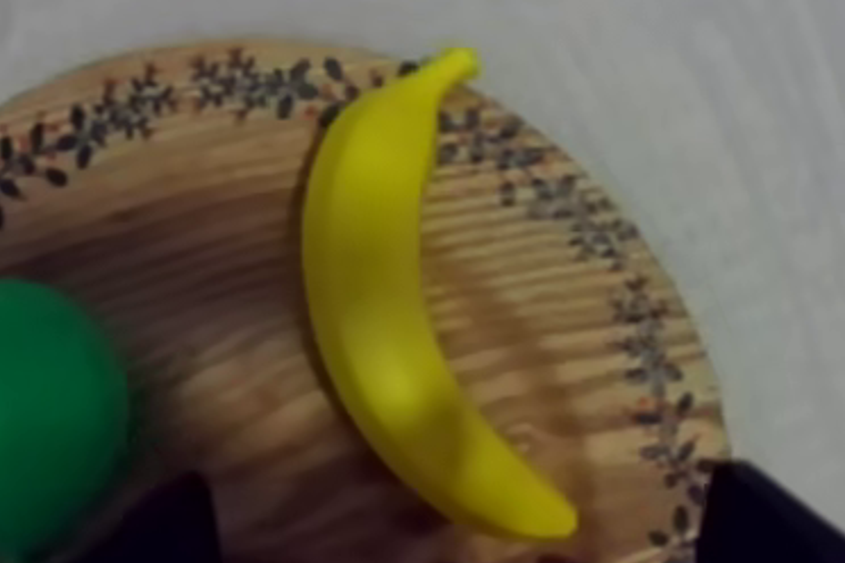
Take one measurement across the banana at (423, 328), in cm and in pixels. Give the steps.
Physical span ≈ 13.5 cm
Edges: (371, 91), (467, 524)
Span in the image = √((467 - 371)² + (524 - 91)²) = 444 px
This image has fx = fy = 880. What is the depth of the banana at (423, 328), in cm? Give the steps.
Depth = focal length × physical span / span in the image = 880 × 13.5 / 444 = 26.8 cm
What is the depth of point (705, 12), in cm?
32.3
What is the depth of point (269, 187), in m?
0.28
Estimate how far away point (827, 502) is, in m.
0.32
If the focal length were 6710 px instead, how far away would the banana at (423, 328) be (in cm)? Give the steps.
Depth = focal length × physical span / span in the image = 6710 × 13.5 / 444 = 204.0 cm
